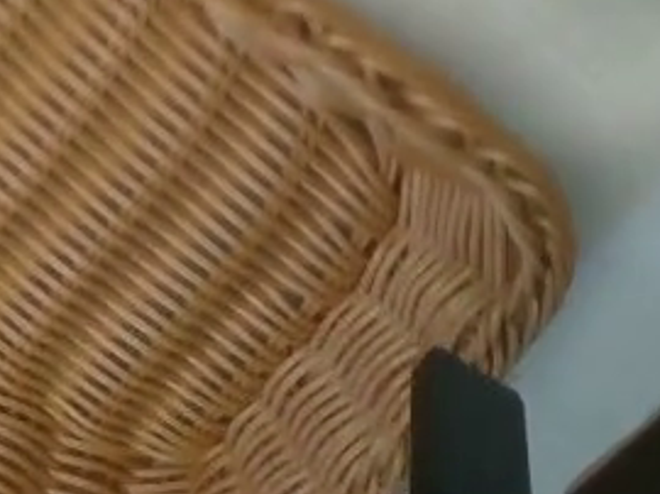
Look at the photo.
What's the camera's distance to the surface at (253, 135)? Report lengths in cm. 38.9 cm
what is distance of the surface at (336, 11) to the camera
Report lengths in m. 0.329 m
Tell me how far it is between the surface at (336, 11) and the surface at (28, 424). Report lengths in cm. 16.7 cm
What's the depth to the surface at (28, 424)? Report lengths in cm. 43.0 cm
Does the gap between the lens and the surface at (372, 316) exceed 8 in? yes
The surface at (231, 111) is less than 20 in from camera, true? yes
